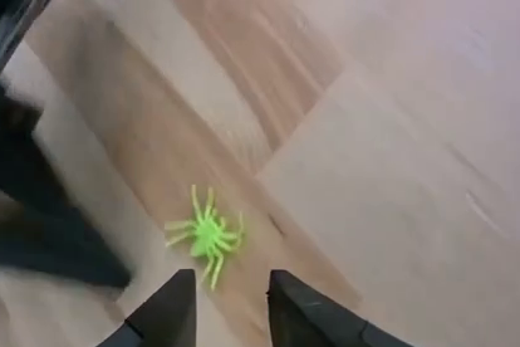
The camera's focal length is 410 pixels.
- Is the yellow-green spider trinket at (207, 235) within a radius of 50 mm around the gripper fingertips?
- yes
